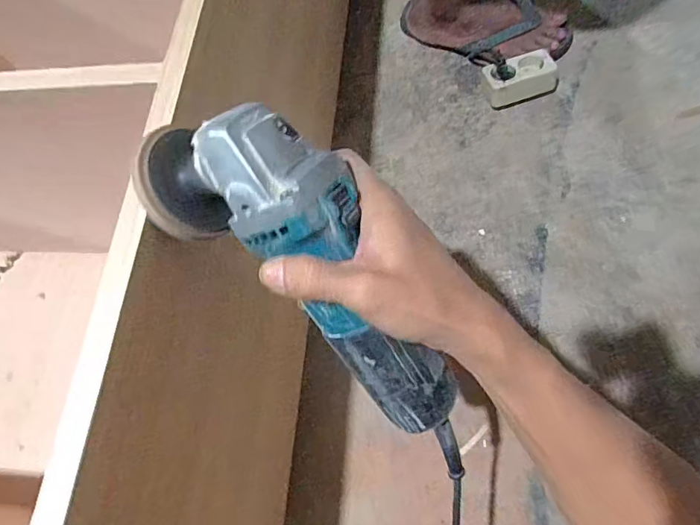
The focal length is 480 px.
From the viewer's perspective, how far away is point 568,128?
71.4 centimetres

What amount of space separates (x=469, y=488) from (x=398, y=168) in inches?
17.96

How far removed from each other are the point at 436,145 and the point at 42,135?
58.4 centimetres

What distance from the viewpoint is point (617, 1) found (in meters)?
0.792

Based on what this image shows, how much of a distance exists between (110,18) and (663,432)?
954 mm

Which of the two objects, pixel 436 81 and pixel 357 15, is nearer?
pixel 436 81

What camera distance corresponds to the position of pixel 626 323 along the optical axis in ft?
2.011

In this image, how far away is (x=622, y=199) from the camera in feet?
2.184

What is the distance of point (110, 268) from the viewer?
0.984 feet

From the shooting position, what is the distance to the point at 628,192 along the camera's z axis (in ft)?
2.172

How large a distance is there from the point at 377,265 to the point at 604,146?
1.907 feet

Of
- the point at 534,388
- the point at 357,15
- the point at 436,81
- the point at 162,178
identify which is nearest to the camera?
the point at 534,388

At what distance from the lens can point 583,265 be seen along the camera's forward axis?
2.116 ft

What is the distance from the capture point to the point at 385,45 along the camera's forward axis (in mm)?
825

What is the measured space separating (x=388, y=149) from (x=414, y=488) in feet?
1.592

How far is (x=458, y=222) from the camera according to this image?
684 mm

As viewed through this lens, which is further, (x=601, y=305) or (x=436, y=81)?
(x=436, y=81)

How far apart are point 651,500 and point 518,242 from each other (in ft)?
1.477

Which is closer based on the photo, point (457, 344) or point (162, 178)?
point (457, 344)

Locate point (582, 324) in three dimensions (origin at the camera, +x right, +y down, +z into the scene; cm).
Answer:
(31.2, 8.2, 61.6)

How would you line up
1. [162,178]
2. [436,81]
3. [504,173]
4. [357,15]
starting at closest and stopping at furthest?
[162,178] < [504,173] < [436,81] < [357,15]

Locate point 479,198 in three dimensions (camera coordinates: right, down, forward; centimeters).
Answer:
(19.5, -9.5, 69.9)

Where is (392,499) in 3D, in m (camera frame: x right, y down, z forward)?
(0.053, 0.289, 0.579)
